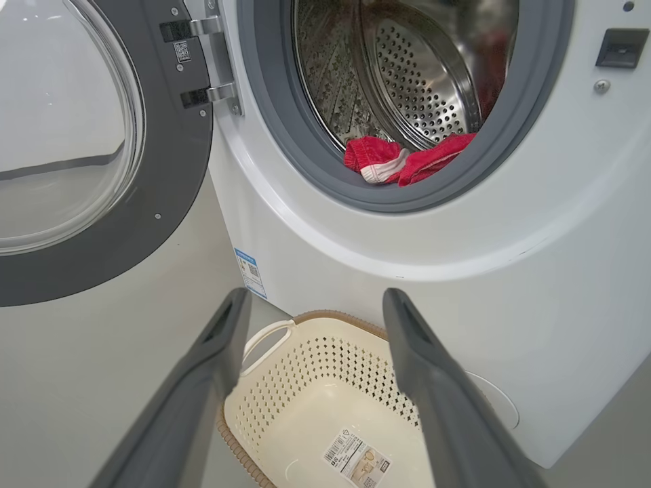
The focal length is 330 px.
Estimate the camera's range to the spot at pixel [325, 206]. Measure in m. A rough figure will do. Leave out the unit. 0.44
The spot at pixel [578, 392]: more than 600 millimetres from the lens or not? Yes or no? no
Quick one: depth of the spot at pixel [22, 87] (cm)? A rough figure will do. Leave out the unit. 31
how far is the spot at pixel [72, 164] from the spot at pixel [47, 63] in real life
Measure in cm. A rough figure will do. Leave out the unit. 11
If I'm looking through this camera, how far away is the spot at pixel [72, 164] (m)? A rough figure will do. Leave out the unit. 0.36
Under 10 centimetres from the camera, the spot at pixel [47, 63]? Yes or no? no
